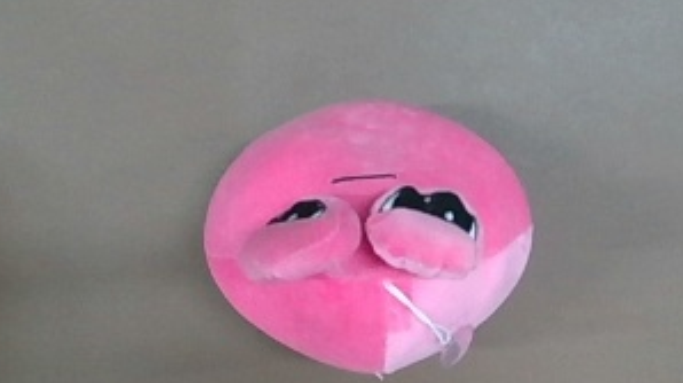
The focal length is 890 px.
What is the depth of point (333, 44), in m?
0.577
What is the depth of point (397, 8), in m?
0.574
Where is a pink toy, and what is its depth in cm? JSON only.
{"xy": [370, 225], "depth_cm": 42.6}
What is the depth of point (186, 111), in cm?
58.4
